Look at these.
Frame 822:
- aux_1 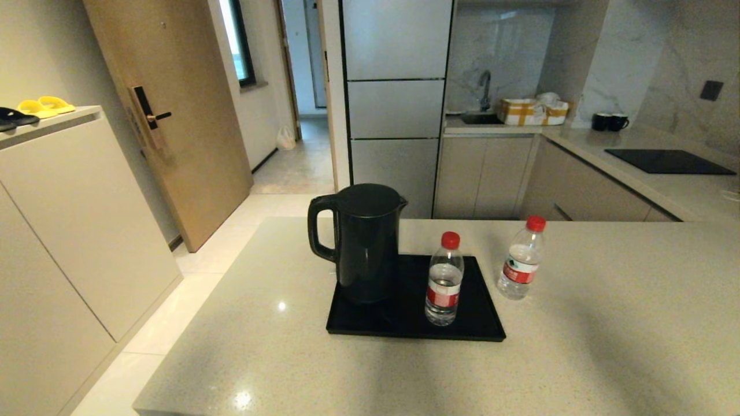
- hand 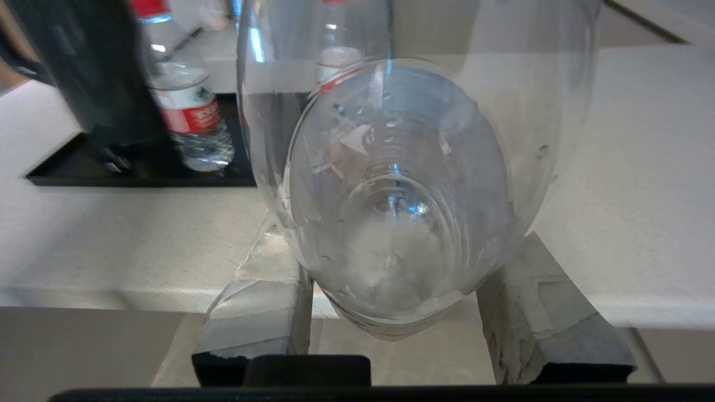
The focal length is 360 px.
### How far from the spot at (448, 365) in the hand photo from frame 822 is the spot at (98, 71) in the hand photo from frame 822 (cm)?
About 102.9 centimeters, straight-line.

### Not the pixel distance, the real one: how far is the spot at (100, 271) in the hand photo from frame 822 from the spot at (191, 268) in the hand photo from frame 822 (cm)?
Close to 9.7 centimeters.

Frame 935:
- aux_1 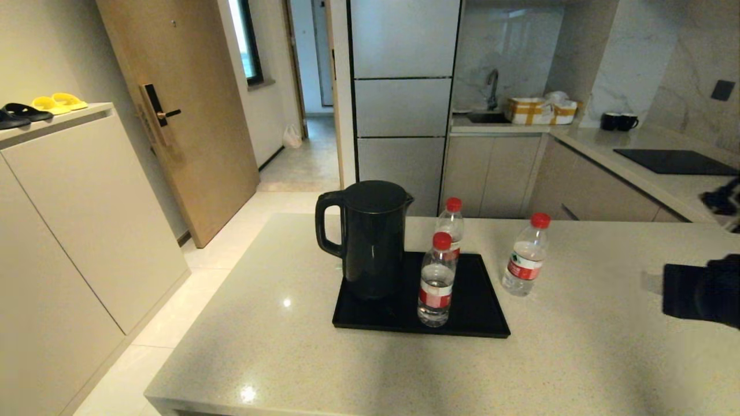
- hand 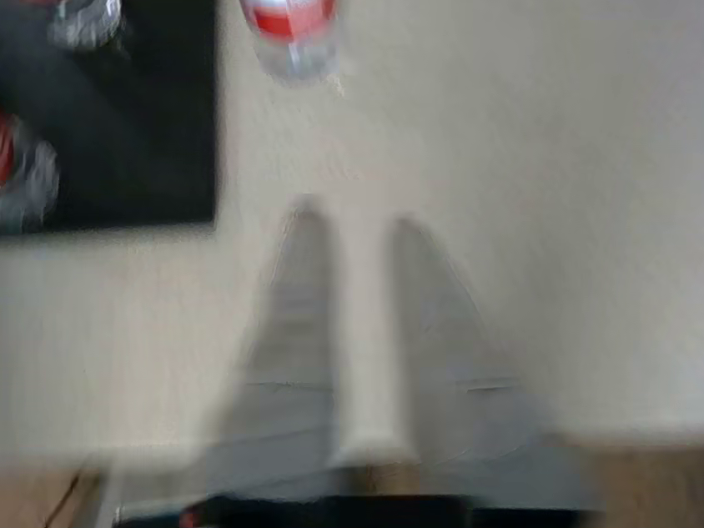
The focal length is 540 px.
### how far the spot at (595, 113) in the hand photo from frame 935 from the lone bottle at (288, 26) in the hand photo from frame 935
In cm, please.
They're about 21.9 centimeters apart.

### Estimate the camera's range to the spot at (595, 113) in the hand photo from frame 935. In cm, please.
The camera is 38.3 centimeters from the spot at (595, 113) in the hand photo from frame 935.

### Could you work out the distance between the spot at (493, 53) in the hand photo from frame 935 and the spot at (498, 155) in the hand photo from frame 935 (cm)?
Somewhere around 7.9 centimeters.

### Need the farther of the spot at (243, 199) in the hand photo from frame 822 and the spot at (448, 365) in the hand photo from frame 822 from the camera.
The spot at (448, 365) in the hand photo from frame 822 is further.

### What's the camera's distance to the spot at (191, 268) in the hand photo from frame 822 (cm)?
I'd say 36.3 centimeters.

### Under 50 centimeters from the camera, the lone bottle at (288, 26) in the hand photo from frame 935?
Yes

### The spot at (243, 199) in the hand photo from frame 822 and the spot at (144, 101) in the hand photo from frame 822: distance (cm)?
Estimated: 23.3 centimeters.

